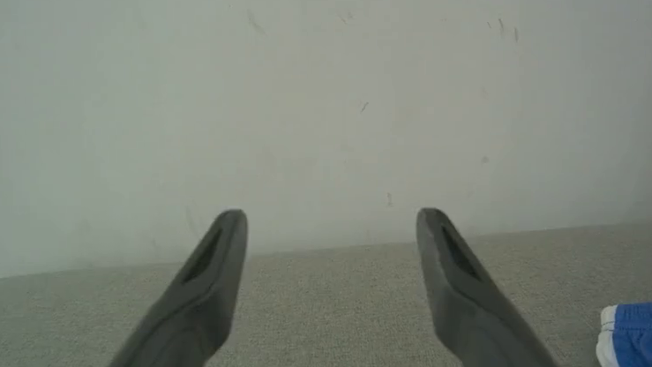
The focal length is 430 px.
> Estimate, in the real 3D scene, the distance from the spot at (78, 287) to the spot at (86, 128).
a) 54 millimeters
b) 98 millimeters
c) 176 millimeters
c)
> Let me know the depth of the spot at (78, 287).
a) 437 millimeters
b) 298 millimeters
a)
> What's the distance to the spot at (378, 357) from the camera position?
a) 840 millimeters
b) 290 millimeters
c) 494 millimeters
b)
